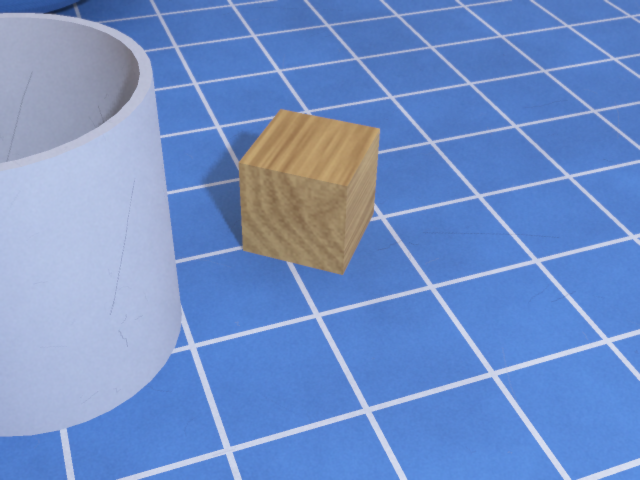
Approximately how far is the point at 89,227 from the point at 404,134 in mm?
176

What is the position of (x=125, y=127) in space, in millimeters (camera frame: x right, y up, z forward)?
(-43, 25, 181)

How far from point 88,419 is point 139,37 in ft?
0.767

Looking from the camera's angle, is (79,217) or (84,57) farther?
(84,57)

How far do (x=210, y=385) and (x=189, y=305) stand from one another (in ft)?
0.110

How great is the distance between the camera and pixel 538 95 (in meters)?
0.359

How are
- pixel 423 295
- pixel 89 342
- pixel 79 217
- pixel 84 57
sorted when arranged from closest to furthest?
pixel 79 217, pixel 89 342, pixel 84 57, pixel 423 295

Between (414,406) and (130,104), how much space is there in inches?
4.29

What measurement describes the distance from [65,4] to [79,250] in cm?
25.5

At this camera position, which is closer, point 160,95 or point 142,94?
point 142,94

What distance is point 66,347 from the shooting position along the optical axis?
19.8 cm

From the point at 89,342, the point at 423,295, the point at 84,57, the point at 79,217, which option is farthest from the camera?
the point at 423,295

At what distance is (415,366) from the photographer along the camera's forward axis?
9.17 inches

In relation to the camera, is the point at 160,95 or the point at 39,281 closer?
the point at 39,281

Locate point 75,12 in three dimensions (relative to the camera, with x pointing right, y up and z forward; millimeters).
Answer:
(-125, 117, 418)

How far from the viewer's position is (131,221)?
19.4cm

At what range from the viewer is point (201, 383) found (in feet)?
0.743

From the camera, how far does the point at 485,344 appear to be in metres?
0.240

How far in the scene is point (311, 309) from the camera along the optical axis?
25.0cm

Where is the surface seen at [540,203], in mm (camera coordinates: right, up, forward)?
(80, 13, 296)

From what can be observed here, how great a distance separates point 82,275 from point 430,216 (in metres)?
0.138

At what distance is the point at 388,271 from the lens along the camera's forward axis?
0.265 meters

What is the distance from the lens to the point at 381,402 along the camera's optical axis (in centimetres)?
22.3
